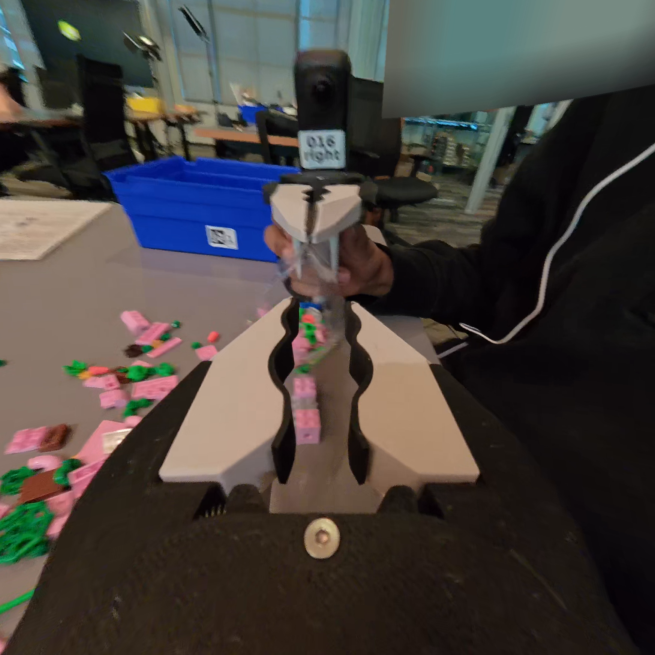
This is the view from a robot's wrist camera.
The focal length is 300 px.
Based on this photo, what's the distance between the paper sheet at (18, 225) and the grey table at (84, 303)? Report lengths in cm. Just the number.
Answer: 30.8
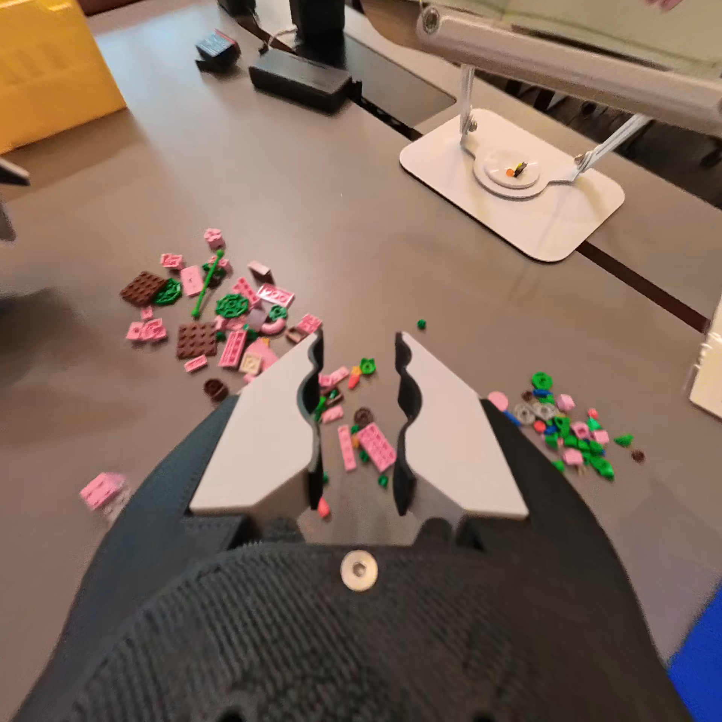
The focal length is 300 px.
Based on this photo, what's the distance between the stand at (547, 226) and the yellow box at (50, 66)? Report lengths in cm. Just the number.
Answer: 55.3
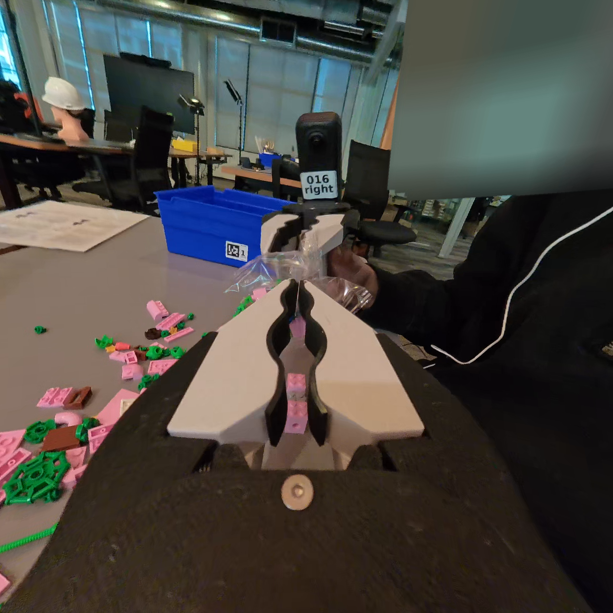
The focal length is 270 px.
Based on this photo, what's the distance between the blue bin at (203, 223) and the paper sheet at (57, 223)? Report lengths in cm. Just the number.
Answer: 32.0
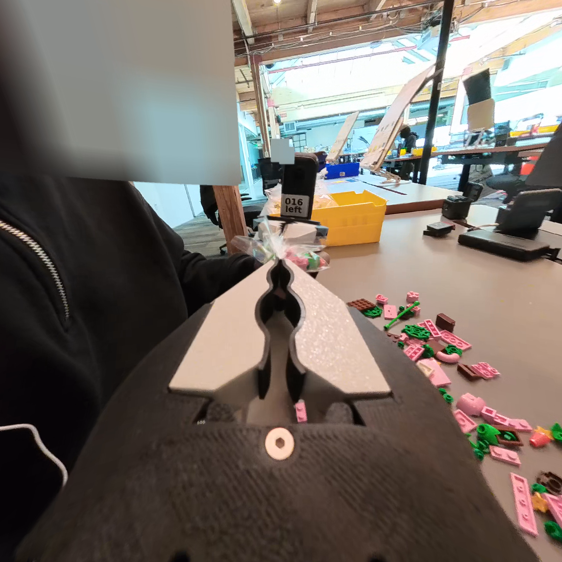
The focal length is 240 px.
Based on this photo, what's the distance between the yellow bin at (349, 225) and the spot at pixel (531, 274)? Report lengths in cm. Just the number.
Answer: 33.0
